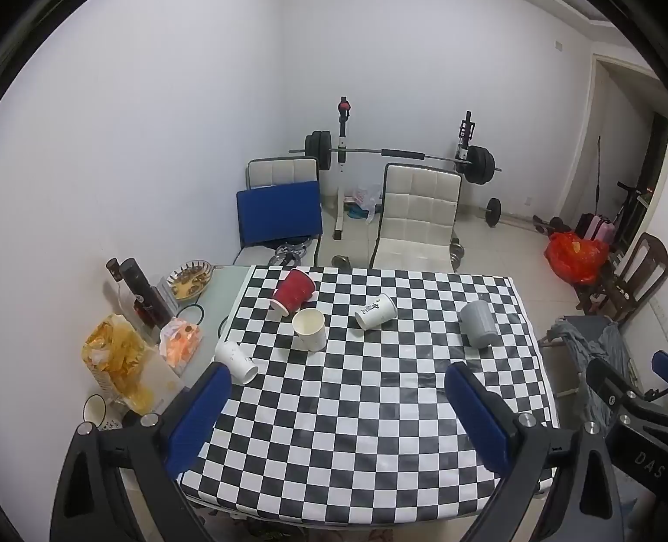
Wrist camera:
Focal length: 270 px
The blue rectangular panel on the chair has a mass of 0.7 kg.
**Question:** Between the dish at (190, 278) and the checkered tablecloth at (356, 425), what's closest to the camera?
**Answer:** checkered tablecloth

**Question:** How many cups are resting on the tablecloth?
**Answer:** Five cups

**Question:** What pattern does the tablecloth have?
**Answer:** A black and white checkered pattern

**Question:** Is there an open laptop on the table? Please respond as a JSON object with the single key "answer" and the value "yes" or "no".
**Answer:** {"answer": "no"}

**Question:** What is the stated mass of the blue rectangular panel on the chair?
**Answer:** The stated mass of the blue rectangular panel is 0.7 kg.

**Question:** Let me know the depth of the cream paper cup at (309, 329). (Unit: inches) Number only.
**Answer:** 25.9

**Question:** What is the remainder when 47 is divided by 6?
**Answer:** The remainder is 5

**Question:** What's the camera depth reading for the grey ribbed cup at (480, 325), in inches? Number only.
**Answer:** 25.0

